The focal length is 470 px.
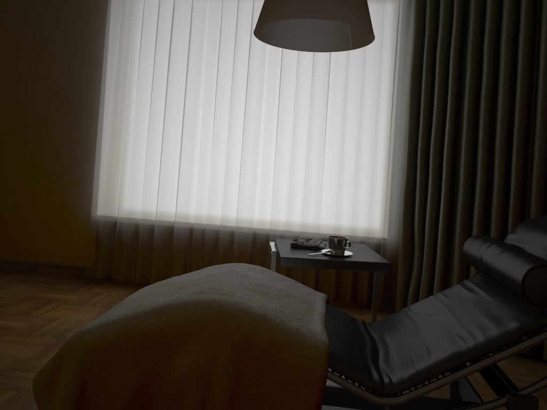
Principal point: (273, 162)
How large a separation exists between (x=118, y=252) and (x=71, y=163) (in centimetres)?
75

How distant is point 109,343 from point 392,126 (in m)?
2.27

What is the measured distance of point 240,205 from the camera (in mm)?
3209

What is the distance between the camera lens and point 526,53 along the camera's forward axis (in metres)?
2.50

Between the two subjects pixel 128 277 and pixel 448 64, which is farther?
pixel 128 277

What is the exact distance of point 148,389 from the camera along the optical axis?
4.57 ft

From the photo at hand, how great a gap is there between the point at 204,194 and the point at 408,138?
1414 mm

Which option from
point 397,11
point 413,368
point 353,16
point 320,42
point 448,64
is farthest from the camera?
point 397,11

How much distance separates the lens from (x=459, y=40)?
2776 millimetres

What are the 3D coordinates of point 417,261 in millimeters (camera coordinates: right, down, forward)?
(897, 614, 2930)

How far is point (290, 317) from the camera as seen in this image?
1.46m

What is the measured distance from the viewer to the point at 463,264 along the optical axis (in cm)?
267

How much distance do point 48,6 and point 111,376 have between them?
300cm

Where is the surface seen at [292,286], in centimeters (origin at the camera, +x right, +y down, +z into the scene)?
(7, 48, 181)

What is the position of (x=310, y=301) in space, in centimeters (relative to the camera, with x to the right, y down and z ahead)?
(14, 51, 172)

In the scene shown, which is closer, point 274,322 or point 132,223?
point 274,322

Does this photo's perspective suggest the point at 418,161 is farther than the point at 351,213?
No

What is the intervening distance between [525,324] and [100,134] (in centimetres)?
288

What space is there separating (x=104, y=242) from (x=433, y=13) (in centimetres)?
267

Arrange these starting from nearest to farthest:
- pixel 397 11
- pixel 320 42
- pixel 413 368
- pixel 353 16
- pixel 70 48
pixel 413 368
pixel 353 16
pixel 320 42
pixel 397 11
pixel 70 48

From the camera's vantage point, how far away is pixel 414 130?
301 cm

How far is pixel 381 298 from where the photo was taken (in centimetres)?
311

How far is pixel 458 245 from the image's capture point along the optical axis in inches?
106
